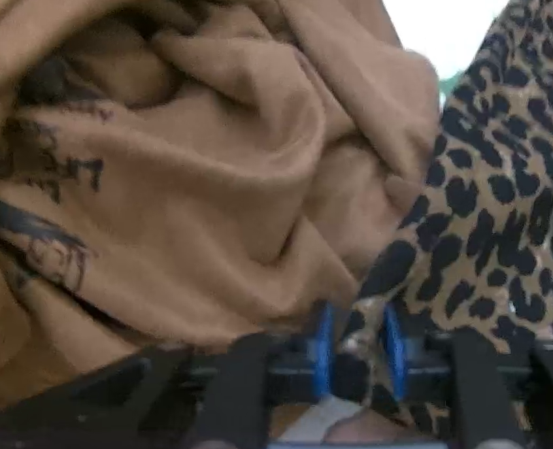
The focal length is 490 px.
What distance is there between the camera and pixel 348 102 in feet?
0.60

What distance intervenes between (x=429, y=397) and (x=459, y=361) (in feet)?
0.05

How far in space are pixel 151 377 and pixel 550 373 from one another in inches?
2.91

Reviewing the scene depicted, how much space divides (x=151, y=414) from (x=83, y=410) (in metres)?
0.01

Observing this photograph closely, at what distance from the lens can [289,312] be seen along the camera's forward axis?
16.0 centimetres

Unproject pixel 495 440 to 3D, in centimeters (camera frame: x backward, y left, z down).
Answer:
(-5.9, -3.0, 3.2)

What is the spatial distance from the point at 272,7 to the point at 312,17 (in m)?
0.02

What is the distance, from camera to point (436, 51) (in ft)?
0.82

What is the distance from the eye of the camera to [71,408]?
0.07m

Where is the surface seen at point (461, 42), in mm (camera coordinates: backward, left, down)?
(-253, -106, -107)

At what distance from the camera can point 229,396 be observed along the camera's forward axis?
79 mm

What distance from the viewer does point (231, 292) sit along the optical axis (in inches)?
6.14

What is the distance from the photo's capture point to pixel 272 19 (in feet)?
0.64

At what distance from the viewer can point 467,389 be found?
0.247 ft

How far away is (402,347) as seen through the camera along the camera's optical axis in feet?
0.34

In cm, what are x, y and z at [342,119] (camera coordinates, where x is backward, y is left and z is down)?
(-17.9, -2.4, -4.0)
